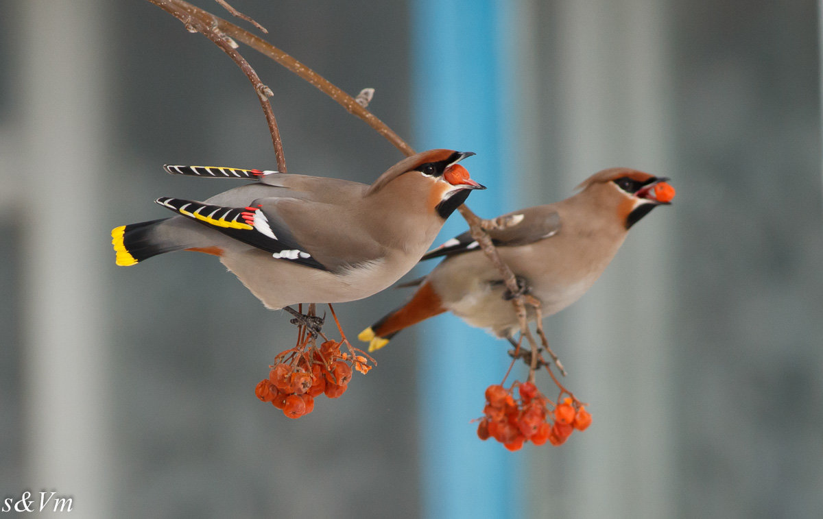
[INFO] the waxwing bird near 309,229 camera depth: 21.5 inches
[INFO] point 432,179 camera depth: 21.5 inches
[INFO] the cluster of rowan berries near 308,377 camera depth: 22.1 inches
